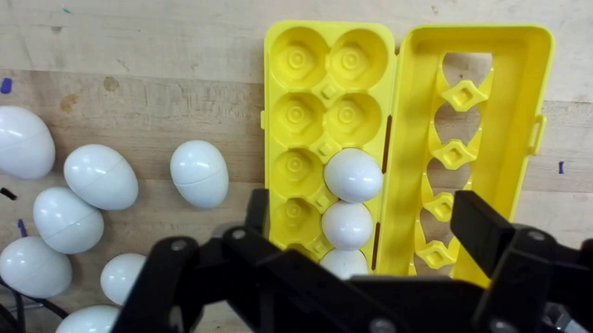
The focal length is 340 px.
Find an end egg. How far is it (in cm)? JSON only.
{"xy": [354, 175], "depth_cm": 27.5}
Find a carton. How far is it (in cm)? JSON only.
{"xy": [296, 69], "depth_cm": 29.1}
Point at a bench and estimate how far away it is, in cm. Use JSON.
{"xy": [185, 106], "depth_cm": 29.7}
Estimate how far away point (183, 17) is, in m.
0.276
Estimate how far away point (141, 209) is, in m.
0.324
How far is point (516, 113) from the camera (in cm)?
26.6
